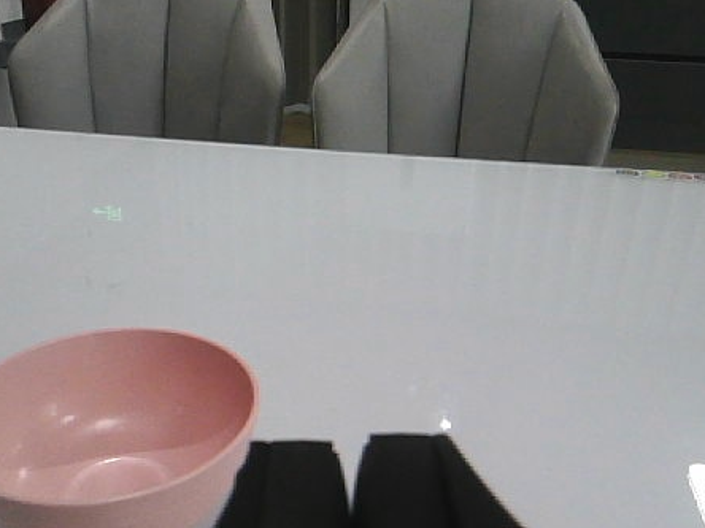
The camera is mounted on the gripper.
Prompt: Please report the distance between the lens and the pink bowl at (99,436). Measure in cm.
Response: It's 37.9 centimetres away.

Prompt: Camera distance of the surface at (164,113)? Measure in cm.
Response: The camera is 143.2 centimetres from the surface at (164,113).

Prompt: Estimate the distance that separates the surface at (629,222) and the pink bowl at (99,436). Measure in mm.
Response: Around 541 millimetres, point to point.

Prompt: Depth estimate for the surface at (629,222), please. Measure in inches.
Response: Approximately 29.2 inches.

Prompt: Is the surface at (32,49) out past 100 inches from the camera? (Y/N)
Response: N

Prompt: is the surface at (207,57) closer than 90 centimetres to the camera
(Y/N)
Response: N

